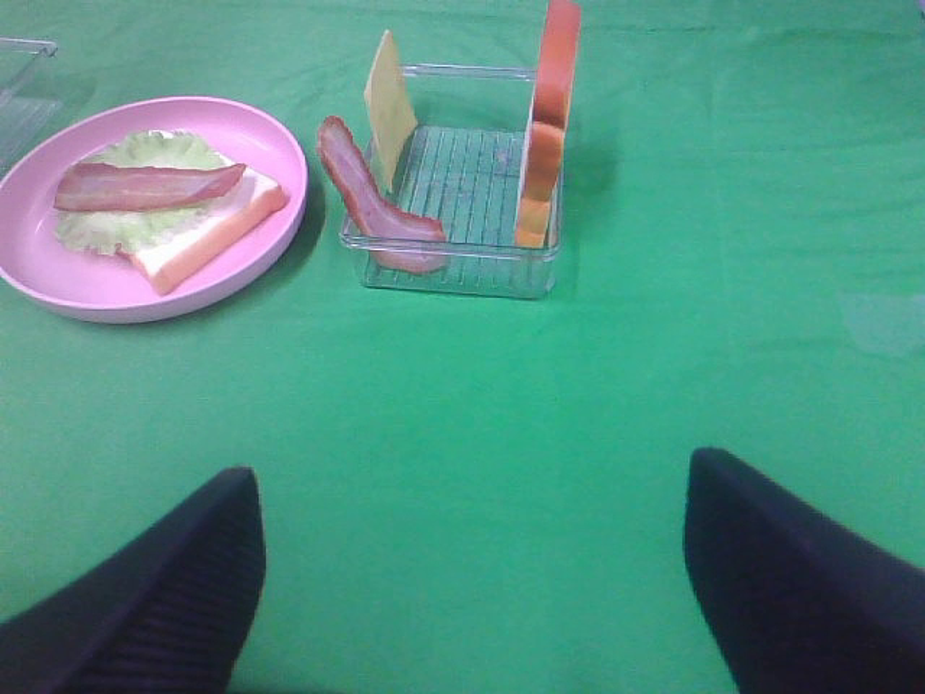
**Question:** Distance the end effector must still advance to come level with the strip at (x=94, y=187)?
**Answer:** 37.8 centimeters.

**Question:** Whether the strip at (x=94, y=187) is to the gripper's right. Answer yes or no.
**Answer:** No.

